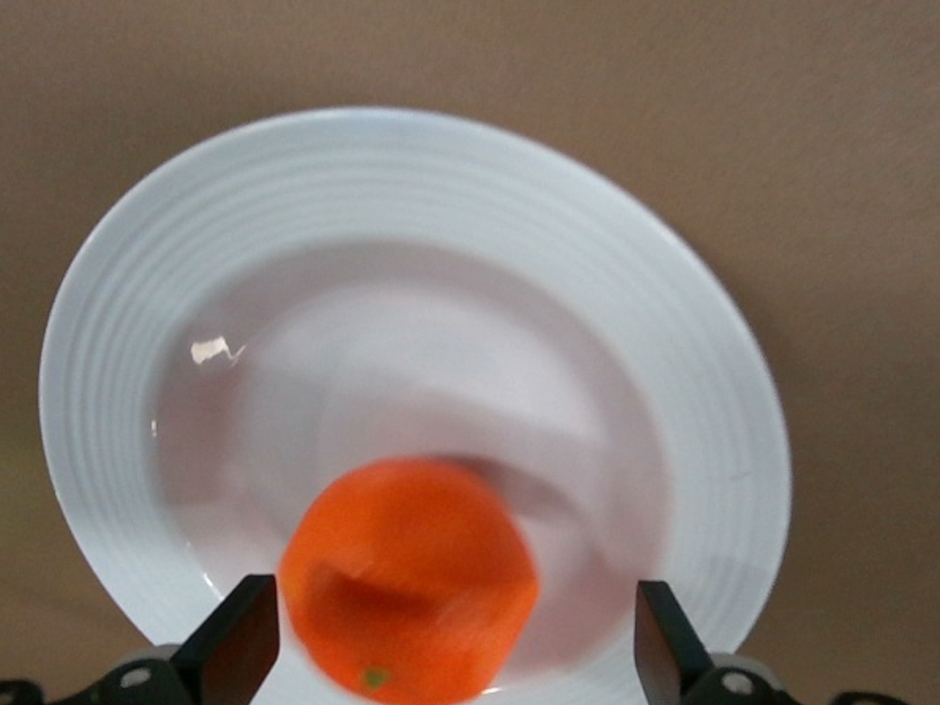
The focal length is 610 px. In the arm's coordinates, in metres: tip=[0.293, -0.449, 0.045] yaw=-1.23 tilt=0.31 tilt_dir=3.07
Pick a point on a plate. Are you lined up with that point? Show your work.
Plate: at (681, 378)
Where the gripper would land: (457, 614)
Offset right in the picture ≈ 0.056 m
Offset up in the picture ≈ 0.062 m
Picture right, in the arm's axes = (cos(yaw), sin(yaw)) = (cos(-1.23), sin(-1.23)) = (0.334, -0.942)
Picture up, in the arm's axes = (-sin(yaw), cos(yaw)) = (0.942, 0.334)
Move = offset right × picture right + offset up × picture up = 0.056 × (0.334, -0.942) + 0.062 × (0.942, 0.334) = (0.077, -0.032) m
Target = tip + move = (0.293, -0.449) + (0.077, -0.032) = (0.370, -0.481) m
Length of the move = √(0.077² + (-0.032)²) = 0.083 m
Lined up (within 0.02 m)? 0.083 ≥ 0.02, so no
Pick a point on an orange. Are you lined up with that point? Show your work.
Orange: at (409, 580)
Where the gripper would land: (457, 614)
Offset right in the picture ≈ -0.009 m
Offset up in the picture ≈ 0.018 m
Picture right, in the arm's axes = (cos(yaw), sin(yaw)) = (cos(-1.23), sin(-1.23)) = (0.334, -0.942)
Picture up, in the arm's axes = (-sin(yaw), cos(yaw)) = (0.942, 0.334)
Move = offset right × picture right + offset up × picture up = -0.009 × (0.334, -0.942) + 0.018 × (0.942, 0.334) = (0.014, 0.014) m
Target = tip + move = (0.293, -0.449) + (0.014, 0.014) = (0.307, -0.435) m
Length of the move = √(0.014² + 0.014²) = 0.01980 m
Lined up (within 0.02 m)? 0.01980 < 0.02, so yes
